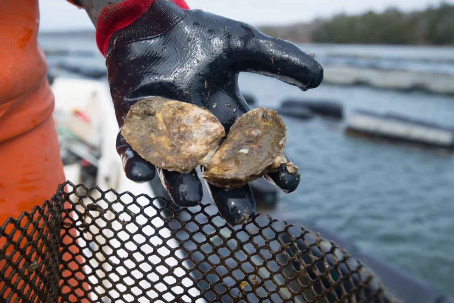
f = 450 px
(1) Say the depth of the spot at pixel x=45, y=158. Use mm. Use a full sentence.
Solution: The spot at pixel x=45, y=158 is at a depth of 396 millimeters.
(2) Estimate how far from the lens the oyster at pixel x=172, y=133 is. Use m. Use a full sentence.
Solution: The oyster at pixel x=172, y=133 lies at roughly 0.361 meters from the camera.
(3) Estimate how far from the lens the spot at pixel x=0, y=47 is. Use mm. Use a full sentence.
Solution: The camera sees the spot at pixel x=0, y=47 at a depth of 343 millimeters.
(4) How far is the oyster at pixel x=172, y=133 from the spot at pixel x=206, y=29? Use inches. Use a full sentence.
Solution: The estimated distance from the spot at pixel x=206, y=29 to the oyster at pixel x=172, y=133 is 3.6 inches.
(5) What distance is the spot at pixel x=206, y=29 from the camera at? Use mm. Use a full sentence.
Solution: From where the picture was taken, the spot at pixel x=206, y=29 is about 373 millimeters away.
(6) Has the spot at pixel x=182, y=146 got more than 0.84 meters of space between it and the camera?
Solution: No.
